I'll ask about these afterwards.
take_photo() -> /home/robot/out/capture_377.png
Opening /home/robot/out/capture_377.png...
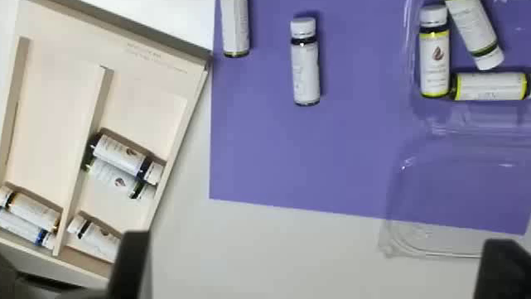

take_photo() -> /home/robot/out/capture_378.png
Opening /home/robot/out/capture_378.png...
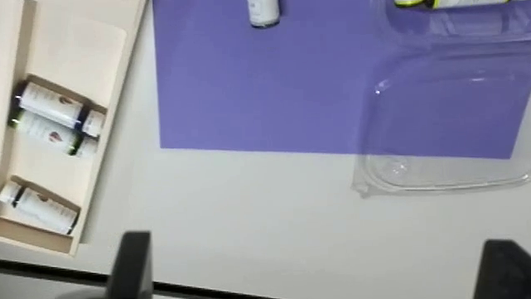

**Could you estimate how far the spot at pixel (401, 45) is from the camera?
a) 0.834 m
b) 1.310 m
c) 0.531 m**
c) 0.531 m

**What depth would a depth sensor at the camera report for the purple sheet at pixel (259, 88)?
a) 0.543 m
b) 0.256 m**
a) 0.543 m

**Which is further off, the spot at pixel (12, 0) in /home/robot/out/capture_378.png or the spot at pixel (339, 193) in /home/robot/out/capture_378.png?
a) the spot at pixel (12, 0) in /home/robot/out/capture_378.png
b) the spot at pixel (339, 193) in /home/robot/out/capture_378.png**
b) the spot at pixel (339, 193) in /home/robot/out/capture_378.png

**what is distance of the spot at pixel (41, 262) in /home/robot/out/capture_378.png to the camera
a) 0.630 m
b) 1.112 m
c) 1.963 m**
a) 0.630 m

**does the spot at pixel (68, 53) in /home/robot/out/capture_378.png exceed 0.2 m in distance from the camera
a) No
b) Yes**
b) Yes

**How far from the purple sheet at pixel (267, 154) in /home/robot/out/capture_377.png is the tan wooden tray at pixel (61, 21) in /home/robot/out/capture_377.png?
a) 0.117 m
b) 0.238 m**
b) 0.238 m

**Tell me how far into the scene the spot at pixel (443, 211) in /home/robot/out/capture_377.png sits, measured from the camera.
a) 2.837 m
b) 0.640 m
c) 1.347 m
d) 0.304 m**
b) 0.640 m

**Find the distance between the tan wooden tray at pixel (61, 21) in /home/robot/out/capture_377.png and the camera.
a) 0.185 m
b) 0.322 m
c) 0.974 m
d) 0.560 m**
d) 0.560 m

